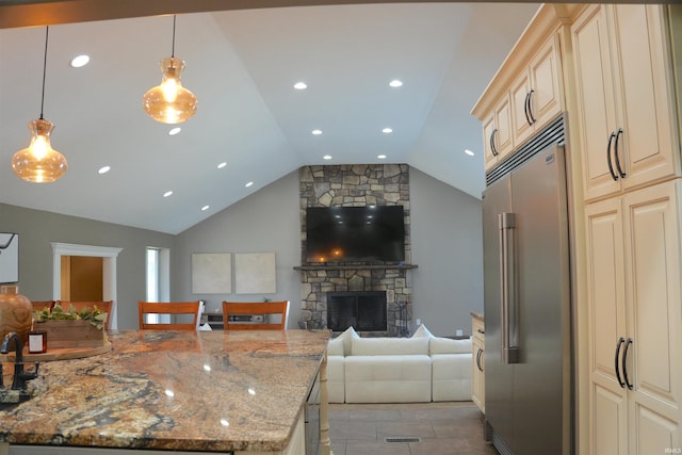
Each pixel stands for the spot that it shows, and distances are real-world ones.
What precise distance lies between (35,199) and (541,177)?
212 inches

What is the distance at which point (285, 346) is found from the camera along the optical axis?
2.39 meters

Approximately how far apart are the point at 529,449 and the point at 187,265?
8607mm

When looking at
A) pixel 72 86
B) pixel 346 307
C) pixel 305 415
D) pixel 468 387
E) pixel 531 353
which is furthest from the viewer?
pixel 346 307

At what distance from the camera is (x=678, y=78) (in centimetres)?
149

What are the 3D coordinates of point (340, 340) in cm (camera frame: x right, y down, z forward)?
(-1, 115, 499)

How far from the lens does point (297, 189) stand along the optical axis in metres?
10.1

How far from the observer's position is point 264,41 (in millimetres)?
4348

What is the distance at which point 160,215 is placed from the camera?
8453 mm

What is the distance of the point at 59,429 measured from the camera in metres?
1.28

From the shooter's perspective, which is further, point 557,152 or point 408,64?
point 408,64

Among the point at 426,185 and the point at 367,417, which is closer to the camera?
the point at 367,417

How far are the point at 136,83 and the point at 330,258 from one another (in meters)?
5.89

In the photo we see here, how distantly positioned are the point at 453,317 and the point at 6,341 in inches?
345

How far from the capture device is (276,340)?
2.60 meters

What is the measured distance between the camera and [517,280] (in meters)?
2.67

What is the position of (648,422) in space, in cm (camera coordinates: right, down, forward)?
(103, 65, 164)

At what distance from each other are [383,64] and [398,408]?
3343mm

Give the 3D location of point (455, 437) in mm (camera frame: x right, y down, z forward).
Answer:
(899, 1647, 3842)

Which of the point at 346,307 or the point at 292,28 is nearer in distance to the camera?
the point at 292,28

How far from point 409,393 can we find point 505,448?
1.69 metres

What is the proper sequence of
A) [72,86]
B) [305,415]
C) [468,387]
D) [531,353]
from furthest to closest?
[468,387]
[72,86]
[531,353]
[305,415]

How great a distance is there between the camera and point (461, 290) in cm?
973
